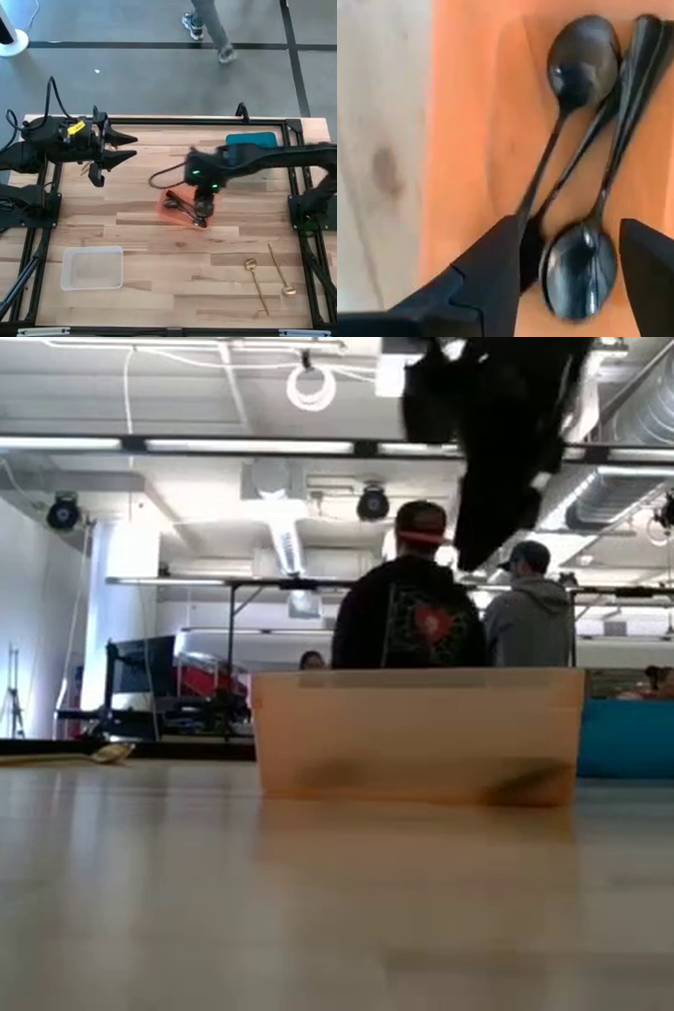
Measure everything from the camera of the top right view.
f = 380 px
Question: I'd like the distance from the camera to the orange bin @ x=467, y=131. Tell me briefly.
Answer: I'd estimate 9.4 inches.

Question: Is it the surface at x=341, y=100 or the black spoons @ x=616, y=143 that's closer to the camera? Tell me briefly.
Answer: The black spoons @ x=616, y=143 is the nearer one.

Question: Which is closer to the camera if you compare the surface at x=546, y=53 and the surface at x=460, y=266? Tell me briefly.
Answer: Pretty sure it's the surface at x=460, y=266.

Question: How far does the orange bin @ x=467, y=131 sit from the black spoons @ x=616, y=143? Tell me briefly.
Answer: Just about 3.5 inches.

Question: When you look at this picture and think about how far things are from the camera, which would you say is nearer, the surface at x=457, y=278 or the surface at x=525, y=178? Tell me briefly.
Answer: Should be the surface at x=457, y=278.

